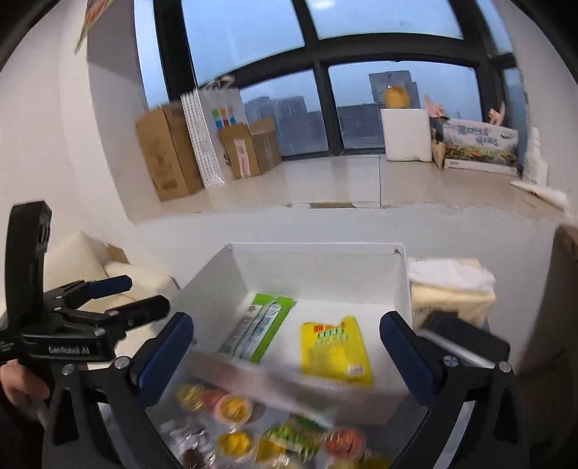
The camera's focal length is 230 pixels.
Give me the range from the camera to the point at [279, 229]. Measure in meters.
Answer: About 0.496m.
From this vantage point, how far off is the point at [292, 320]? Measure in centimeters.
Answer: About 34.4cm.
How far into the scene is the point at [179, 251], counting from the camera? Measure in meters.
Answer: About 0.693m.
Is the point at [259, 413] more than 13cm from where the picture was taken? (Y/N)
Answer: Y.
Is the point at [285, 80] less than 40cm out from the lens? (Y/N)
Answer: N.
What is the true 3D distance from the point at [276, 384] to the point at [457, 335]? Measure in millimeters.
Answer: About 203mm.
